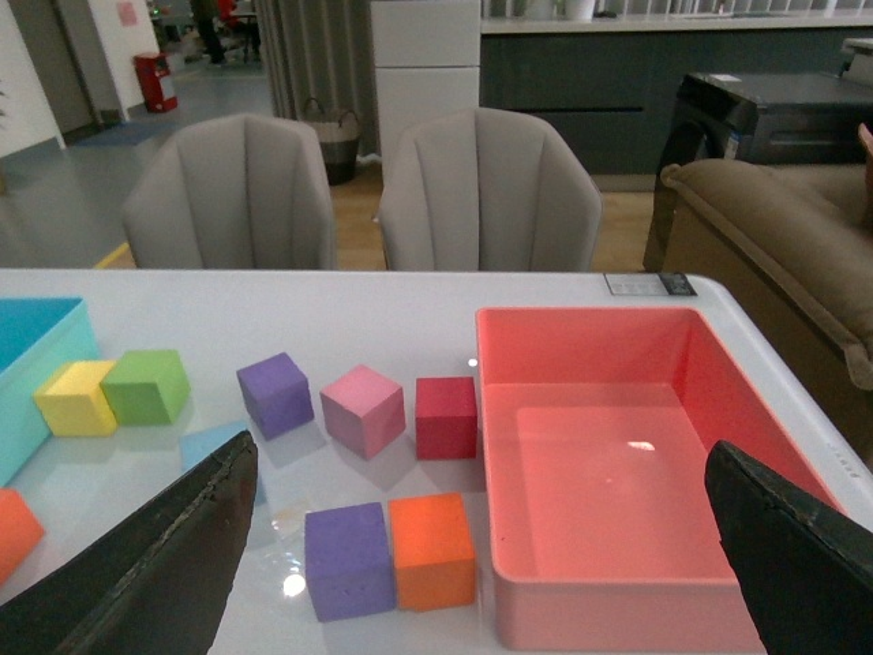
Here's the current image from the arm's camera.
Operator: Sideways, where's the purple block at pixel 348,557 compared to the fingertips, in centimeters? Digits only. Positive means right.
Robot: -7.3
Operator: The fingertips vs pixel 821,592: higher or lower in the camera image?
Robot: higher
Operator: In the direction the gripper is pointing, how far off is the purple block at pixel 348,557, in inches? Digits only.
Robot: 7.3
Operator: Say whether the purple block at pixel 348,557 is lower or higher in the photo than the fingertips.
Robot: lower
